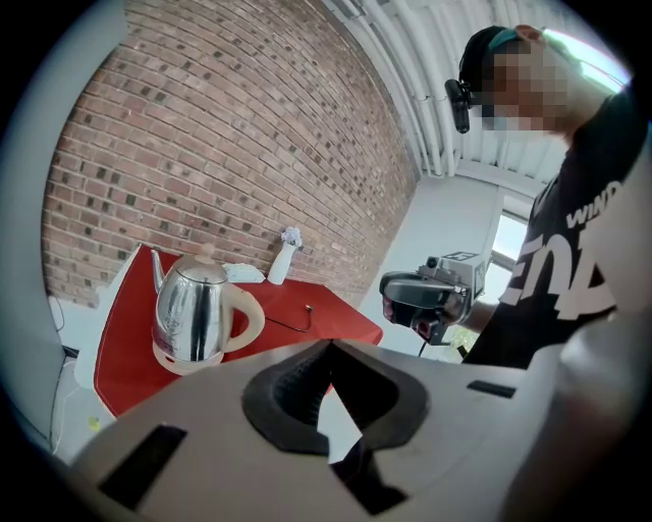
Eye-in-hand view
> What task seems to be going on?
A person wearing a head-mounted device seems to be using hand-held grippers near a table, perhaps to record handling of the objects on it.
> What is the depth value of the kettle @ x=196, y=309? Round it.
0.2 m
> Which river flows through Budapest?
The Danube
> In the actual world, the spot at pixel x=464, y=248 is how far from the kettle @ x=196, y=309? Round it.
2.2 m
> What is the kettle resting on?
A base on the table
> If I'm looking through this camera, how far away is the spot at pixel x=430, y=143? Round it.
1.2 m
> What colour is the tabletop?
The tabletop is red.
